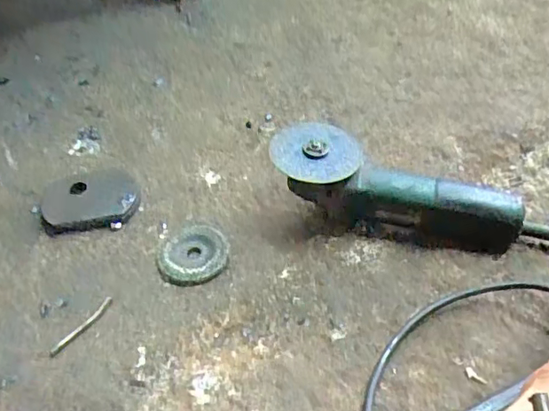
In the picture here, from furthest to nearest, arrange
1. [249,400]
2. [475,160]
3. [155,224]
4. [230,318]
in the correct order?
[475,160], [155,224], [230,318], [249,400]

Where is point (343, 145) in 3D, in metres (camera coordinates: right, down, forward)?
(0.080, -0.069, 0.637)

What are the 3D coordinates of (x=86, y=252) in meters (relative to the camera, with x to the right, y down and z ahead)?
(-0.213, 0.054, 0.640)

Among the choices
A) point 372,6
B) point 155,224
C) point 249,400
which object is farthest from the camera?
point 372,6

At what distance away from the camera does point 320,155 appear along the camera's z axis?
0.616 metres

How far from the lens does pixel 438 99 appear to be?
842mm

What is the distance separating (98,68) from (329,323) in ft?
1.849

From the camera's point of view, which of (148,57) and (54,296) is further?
(148,57)

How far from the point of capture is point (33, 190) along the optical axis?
2.311ft

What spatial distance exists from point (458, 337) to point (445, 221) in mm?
131

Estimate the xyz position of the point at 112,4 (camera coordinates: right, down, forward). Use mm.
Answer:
(-297, -369, 1033)

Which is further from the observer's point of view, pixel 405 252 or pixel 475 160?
pixel 475 160

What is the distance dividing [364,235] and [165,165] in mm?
276

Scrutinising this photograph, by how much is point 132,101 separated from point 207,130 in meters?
0.149

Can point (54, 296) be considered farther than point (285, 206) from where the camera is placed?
No

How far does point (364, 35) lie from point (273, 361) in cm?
66.7

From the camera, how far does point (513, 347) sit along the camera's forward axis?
21.34 inches

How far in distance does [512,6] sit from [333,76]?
46.5cm

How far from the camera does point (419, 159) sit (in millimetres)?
751

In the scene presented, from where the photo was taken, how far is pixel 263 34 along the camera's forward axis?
93.7 cm

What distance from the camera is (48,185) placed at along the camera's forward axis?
2.306 feet

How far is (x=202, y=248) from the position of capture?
2.070 feet

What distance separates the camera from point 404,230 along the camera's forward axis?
0.634 meters
